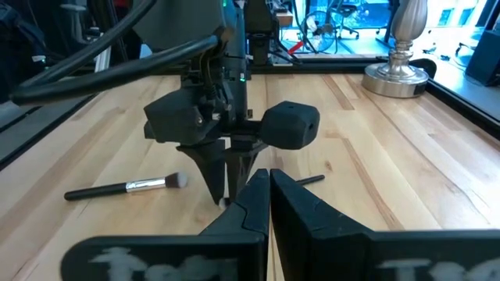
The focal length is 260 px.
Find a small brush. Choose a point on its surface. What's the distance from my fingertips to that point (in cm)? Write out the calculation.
Where the fingertips would meet: pixel (273, 181), depth ~ 10.9 cm
Small brush: pixel (174, 180), depth ~ 30.9 cm
Ahead = object depth - fingertip depth = 30.9 - 10.9 = 20.0 cm
Right of the fingertips ~ -10.1 cm
Down from the fingertips ~ 3.3 cm
Distance = sqrt(ahead**2 + right**2 + down**2) = sqrt(20.0**2 + (-10.1)**2 + 3.3**2) = 22.6 cm
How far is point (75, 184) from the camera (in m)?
0.32
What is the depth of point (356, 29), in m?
4.24
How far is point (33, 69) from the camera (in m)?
0.67
